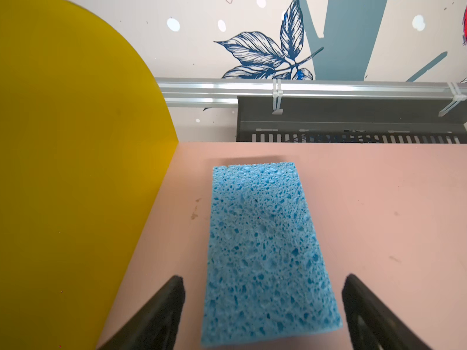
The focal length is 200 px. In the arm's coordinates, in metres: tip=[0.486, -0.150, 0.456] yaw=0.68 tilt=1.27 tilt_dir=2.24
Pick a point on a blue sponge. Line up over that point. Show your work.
Blue sponge: at (269, 298)
Going straight down, the gripper lands at: (258, 299)
Gap right in the picture ≈ 0.006 m
Gap up in the picture ≈ 0.001 m
Picture right, in the arm's axes = (cos(yaw), sin(yaw)) = (cos(0.68), sin(0.68)) = (0.778, 0.629)
Picture up, in the arm's axes = (-sin(yaw), cos(yaw)) = (-0.629, 0.778)
Move = gap right * picture right + gap up * picture up = 0.006 * (0.778, 0.629) + 0.001 * (-0.629, 0.778) = (0.004, 0.005) m
Target = tip + move = (0.486, -0.150) + (0.004, 0.005) = (0.490, -0.145) m
Length of the move = sqrt(0.004^2 + 0.005^2) = 0.006 m
Lined up already (within 0.02 m)? 0.006 < 0.02, so yes
